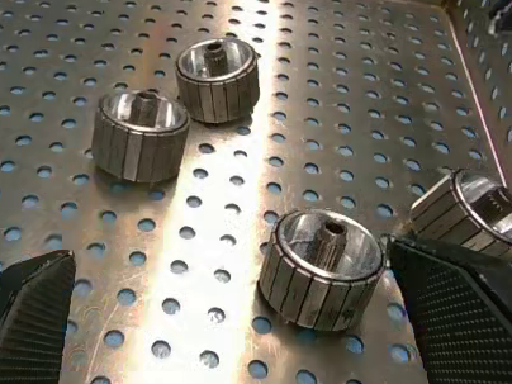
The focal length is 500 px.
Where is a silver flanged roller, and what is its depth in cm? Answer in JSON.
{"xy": [323, 265], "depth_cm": 14.4}
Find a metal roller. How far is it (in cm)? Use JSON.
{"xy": [216, 69], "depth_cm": 21.0}
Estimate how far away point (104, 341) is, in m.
0.151
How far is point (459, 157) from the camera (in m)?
0.217
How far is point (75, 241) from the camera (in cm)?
17.5
